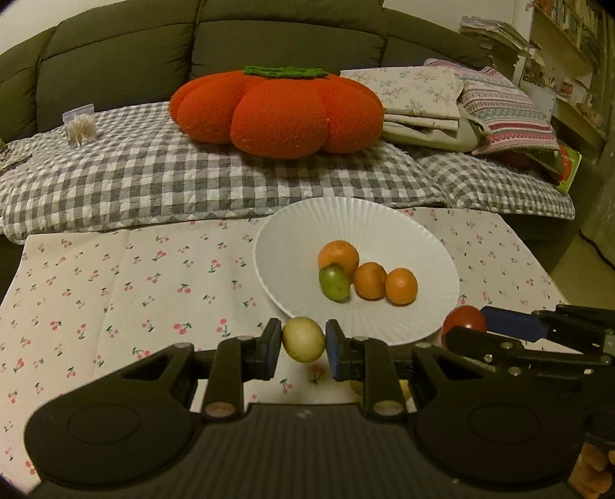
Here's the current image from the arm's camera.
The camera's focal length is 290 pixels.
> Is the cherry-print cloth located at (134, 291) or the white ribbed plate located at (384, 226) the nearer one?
the cherry-print cloth
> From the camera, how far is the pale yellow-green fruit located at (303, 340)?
around 14.1 centimetres
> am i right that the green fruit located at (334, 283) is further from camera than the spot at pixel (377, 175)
no
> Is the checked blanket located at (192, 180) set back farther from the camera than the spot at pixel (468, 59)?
no
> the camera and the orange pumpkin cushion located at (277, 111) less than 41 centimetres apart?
yes
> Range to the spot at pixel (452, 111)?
around 50.0 centimetres
